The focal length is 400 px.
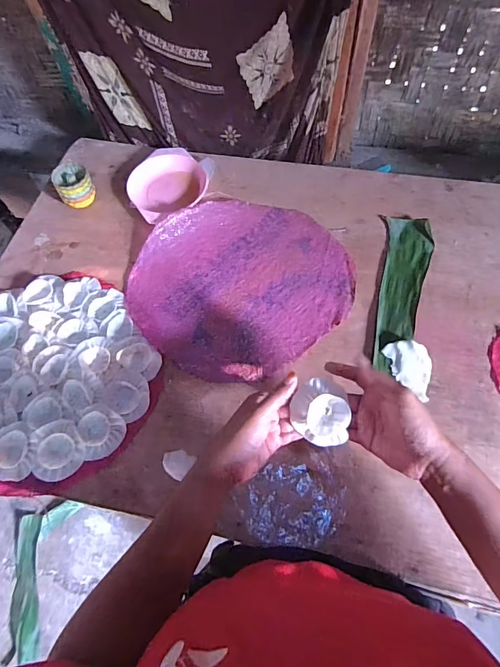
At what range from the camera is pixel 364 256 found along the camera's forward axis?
66.4 centimetres

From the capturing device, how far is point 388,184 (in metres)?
0.723

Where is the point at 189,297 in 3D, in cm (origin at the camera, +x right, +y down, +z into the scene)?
(-10.0, -6.3, 64.2)

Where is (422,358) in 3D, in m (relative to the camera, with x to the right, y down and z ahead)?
(0.243, 0.031, 0.571)

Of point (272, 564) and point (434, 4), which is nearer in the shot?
point (272, 564)

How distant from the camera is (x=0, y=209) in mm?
841

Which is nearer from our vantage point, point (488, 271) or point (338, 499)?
point (338, 499)

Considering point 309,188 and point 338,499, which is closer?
point 338,499

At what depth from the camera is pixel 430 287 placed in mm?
626

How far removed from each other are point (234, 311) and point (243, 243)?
13.3 cm

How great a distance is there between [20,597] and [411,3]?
1.812m

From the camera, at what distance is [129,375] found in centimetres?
58.3

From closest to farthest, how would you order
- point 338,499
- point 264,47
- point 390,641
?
point 390,641 → point 338,499 → point 264,47

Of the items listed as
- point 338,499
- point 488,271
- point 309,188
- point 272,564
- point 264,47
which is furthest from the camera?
point 309,188

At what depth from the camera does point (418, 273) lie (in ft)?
2.095

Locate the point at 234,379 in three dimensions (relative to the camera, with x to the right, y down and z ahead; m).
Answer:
(-0.023, 0.064, 0.590)

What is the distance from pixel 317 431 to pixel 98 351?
0.338m

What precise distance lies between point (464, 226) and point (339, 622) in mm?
607

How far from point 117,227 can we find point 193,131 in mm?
260

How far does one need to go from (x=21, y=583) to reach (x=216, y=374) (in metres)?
1.224

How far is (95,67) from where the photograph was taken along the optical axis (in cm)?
65.3

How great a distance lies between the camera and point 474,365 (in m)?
0.577

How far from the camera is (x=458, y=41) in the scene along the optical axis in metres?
0.652
